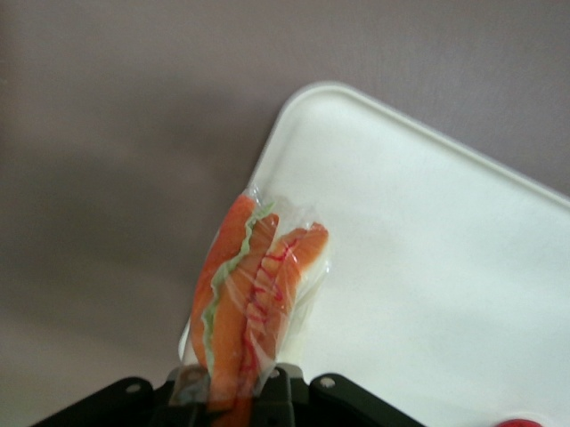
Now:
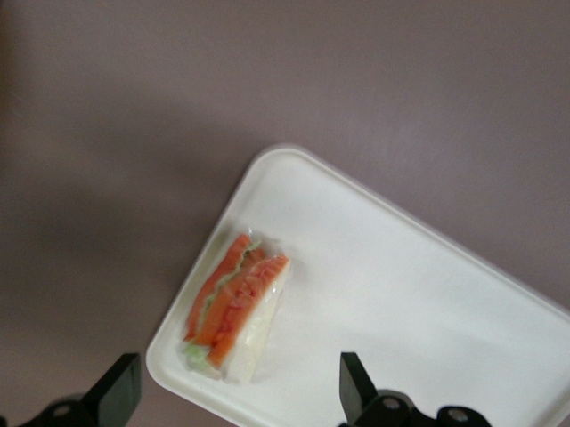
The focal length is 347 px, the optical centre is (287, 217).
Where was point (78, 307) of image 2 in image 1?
[102, 297]
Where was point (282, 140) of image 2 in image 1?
[319, 76]
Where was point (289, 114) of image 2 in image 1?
[324, 40]
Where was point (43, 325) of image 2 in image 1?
[69, 317]
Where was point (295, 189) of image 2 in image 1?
[339, 139]
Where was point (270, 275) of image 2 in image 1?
[315, 249]
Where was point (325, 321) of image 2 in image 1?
[385, 301]
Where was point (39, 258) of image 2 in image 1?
[54, 245]
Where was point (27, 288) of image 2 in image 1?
[47, 279]
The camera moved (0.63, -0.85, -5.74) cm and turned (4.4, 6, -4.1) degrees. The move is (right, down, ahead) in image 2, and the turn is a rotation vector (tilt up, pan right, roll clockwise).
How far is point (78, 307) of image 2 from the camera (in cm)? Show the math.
In image 1: (102, 297)
Lens distortion: small
Corrected for the turn = (102, 297) rotated by (-4.4, -6, 4.1) degrees = (41, 316)
Shift in x = 41 − 78 = -37 px
Pixels from centre = 41 − 287 = -246 px
Depth = (focal length × move right − pixels from centre × move ahead) / shift = (347 × 0.63 − (-246) × (-5.74)) / (-37) = (218.61 − 1412.04) / (-37) = -1193.43 / (-37) = 32.3 cm
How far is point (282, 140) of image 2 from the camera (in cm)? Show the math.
In image 1: (319, 76)
Lens distortion: small
Corrected for the turn = (319, 76) rotated by (-4.4, -6, 4.1) degrees = (291, 108)
Shift in y = 108 − 140 = -32 px
Pixels from centre = 108 − 217 = -109 px
Depth = (focal length × move down − pixels from centre × move ahead) / shift = (347 × (-0.85) − (-109) × (-5.74)) / (-32) = (-294.95 − 625.66) / (-32) = -920.61 / (-32) = 28.8 cm
